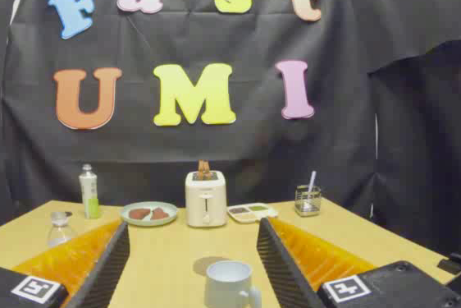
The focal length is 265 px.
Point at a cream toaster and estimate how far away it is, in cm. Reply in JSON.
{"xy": [206, 199], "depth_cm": 75.3}
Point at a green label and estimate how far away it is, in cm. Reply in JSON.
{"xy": [88, 191], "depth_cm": 80.2}
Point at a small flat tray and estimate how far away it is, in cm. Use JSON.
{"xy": [252, 213], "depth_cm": 82.9}
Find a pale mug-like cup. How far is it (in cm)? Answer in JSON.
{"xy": [228, 288], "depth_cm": 32.0}
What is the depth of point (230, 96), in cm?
111.4
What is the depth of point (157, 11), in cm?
112.9
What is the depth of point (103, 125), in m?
1.059
